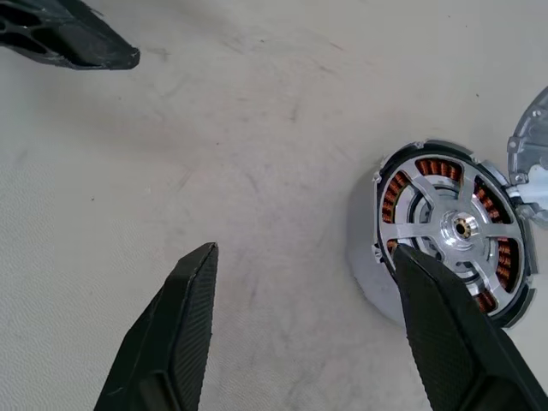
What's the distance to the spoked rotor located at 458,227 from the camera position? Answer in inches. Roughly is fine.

6 inches.

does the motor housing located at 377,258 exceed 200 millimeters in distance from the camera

No.

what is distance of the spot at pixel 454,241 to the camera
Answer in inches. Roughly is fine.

6 inches.

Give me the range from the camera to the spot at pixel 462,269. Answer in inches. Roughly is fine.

6 inches.

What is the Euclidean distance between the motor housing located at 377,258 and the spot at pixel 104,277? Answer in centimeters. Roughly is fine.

11 centimeters.

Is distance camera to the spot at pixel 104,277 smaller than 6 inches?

Yes.

